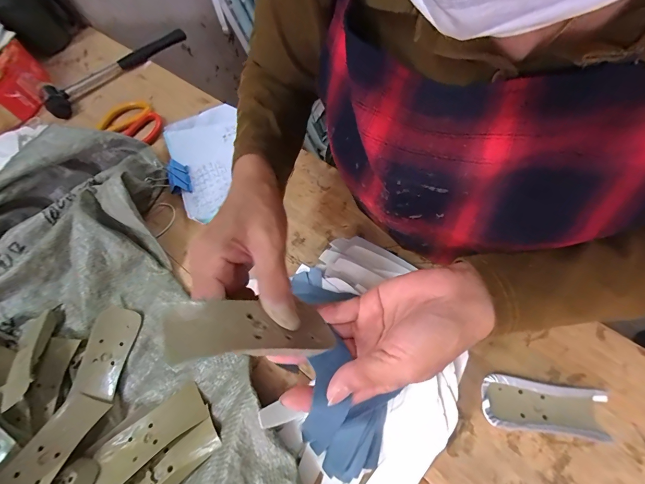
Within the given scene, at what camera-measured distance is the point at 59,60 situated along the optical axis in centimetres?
58.7

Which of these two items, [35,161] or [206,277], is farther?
[35,161]

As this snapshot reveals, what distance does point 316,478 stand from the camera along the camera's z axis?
0.30 m

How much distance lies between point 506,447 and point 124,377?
39.4 centimetres

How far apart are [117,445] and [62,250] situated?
9.17 inches

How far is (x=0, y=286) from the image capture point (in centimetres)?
35.8

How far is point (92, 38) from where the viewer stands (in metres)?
0.65

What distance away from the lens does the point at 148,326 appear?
364 millimetres

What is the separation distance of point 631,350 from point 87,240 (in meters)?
0.60

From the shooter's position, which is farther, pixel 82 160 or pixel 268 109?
pixel 82 160

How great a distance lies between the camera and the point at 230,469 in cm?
27.6

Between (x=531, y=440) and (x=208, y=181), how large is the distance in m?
0.48

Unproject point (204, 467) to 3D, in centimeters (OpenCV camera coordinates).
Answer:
(-10.9, 20.9, 29.2)

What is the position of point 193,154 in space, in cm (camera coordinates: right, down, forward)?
(-19.6, -13.4, 48.0)

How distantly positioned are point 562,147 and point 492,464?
287 millimetres

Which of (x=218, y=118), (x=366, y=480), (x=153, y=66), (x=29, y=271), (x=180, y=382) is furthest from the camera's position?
(x=153, y=66)

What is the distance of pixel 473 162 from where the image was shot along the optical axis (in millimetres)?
186

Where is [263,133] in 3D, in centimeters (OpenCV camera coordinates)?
(-5.4, -9.9, 28.9)

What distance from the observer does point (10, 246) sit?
383mm

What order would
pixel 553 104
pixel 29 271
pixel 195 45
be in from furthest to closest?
pixel 195 45
pixel 29 271
pixel 553 104

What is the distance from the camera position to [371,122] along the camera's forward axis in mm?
202

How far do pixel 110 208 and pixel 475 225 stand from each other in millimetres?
390

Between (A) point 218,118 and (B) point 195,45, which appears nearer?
(A) point 218,118
